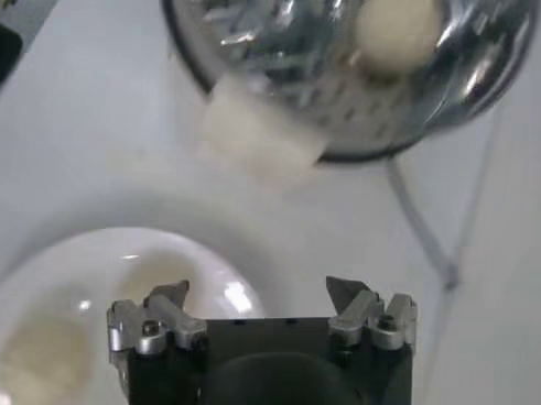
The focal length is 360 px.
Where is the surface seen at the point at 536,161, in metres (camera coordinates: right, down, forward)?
(0.393, -0.061, 0.559)

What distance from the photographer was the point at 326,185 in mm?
463

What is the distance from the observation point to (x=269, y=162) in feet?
0.804

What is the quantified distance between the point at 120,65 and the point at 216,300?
288mm

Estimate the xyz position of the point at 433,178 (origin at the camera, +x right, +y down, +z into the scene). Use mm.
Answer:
(222, -32, 509)

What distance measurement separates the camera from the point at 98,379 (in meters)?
0.360

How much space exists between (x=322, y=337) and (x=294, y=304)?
0.288 metres

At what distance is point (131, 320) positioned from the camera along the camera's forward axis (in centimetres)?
15.3

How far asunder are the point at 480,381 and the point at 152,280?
446mm

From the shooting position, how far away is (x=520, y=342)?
0.512 metres

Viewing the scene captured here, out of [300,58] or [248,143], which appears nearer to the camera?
[248,143]

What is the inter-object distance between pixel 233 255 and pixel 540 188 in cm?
46.9

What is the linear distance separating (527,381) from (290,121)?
1.710 feet

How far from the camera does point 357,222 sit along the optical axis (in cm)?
46.9

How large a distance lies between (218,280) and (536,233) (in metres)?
0.466

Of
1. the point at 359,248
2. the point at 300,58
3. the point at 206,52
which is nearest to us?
the point at 206,52

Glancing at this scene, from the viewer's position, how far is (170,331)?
151mm

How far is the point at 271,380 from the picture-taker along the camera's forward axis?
12.0 centimetres

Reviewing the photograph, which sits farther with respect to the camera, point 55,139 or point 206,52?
point 55,139

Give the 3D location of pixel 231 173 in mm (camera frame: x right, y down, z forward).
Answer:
(-46, -35, 431)

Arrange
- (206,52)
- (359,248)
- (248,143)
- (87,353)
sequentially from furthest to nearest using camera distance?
(359,248) → (87,353) → (206,52) → (248,143)

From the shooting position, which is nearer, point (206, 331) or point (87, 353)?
point (206, 331)

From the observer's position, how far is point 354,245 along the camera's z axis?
0.463 m
